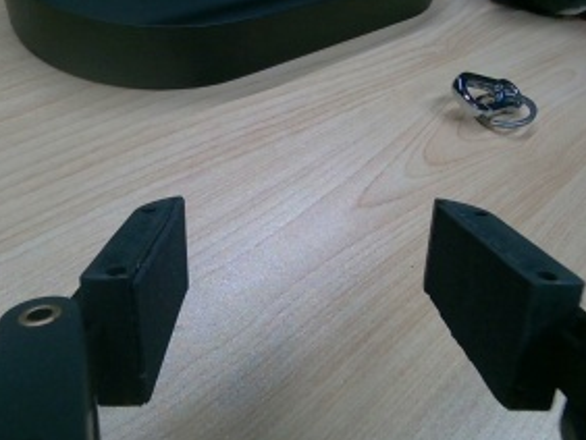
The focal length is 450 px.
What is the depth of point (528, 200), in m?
0.19
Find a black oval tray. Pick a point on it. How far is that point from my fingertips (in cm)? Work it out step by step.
Where the fingertips would meet: at (302, 235), depth ≈ 11.4 cm
Black oval tray: at (212, 25), depth ≈ 19.5 cm
Forward = object depth - fingertip depth = 19.5 - 11.4 = 8.1 cm
Right of the fingertips ≈ -3.2 cm
Down from the fingertips ≈ -8.6 cm
Total distance = sqrt(forward^2 + right^2 + down^2) = sqrt(8.1^2 + (-3.2)^2 + (-8.6)^2) = 12.2 cm
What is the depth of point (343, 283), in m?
0.15
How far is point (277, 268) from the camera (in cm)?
15.2
